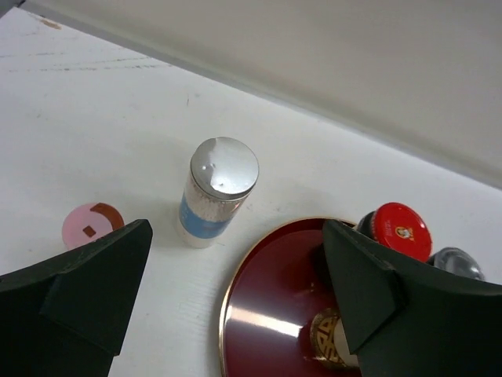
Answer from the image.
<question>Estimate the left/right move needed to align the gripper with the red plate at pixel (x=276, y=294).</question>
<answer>43 mm to the right</answer>
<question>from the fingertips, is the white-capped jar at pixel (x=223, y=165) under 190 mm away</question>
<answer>yes</answer>
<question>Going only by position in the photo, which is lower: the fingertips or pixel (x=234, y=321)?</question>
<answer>pixel (x=234, y=321)</answer>
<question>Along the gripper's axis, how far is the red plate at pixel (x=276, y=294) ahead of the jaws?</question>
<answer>approx. 60 mm</answer>
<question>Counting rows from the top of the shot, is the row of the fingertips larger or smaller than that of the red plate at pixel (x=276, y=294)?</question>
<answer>smaller</answer>
